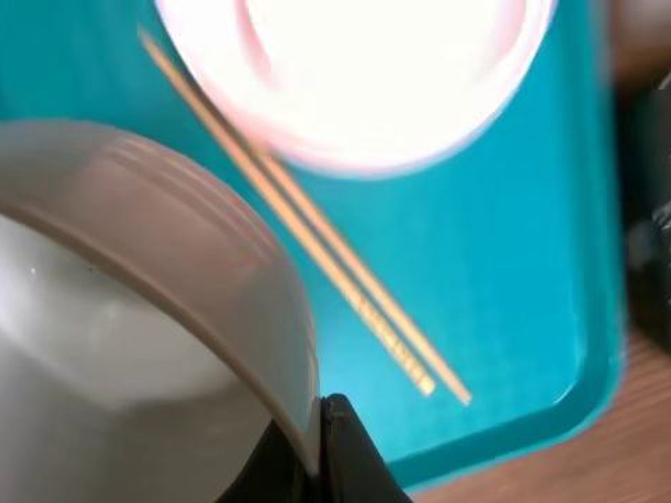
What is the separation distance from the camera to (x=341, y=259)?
24.7 cm

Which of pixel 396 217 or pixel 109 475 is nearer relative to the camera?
pixel 109 475

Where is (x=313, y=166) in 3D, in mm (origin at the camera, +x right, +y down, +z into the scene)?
(-11, -43, 232)

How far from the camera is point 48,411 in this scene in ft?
0.418

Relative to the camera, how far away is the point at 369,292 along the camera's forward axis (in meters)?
0.254

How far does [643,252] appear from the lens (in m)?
0.258

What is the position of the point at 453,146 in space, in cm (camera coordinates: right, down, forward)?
(6.2, -5.6, 24.4)

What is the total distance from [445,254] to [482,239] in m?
0.024

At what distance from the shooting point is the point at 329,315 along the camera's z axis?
0.253 meters

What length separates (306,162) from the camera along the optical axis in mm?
231

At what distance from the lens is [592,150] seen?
0.251 m

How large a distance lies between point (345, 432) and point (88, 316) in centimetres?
9.4

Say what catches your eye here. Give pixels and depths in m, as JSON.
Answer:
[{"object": "teal tray", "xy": [526, 280], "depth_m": 0.272}, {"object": "pale grey-blue bowl", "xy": [78, 322], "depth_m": 0.131}]

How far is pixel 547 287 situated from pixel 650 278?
5.4cm

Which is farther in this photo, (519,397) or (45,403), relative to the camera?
(519,397)

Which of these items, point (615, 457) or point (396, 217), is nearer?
point (396, 217)

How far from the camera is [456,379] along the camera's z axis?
0.279 m

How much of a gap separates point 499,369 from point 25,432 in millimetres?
248
